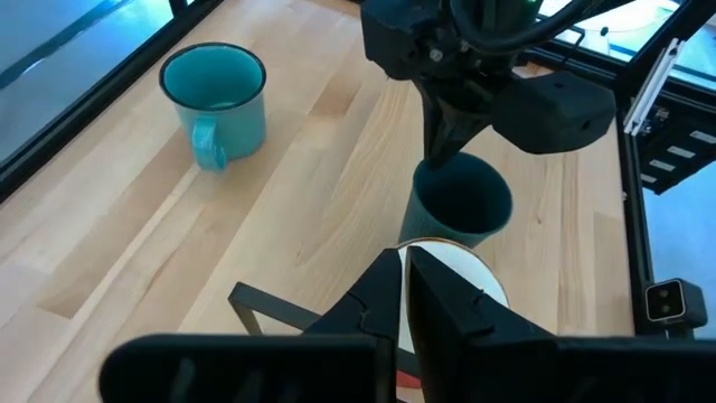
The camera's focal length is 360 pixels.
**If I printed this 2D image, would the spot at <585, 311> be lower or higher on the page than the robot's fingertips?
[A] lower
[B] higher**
[A] lower

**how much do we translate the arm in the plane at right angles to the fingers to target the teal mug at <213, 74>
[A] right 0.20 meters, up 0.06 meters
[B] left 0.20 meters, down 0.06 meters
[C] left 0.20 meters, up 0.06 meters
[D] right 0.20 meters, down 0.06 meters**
[C] left 0.20 meters, up 0.06 meters

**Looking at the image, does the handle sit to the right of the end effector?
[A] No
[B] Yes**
[A] No

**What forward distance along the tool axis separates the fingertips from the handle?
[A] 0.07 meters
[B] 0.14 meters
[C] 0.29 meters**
[C] 0.29 meters

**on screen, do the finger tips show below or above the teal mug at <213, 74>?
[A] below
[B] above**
[A] below

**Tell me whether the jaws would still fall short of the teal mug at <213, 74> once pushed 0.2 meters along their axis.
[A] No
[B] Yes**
[B] Yes

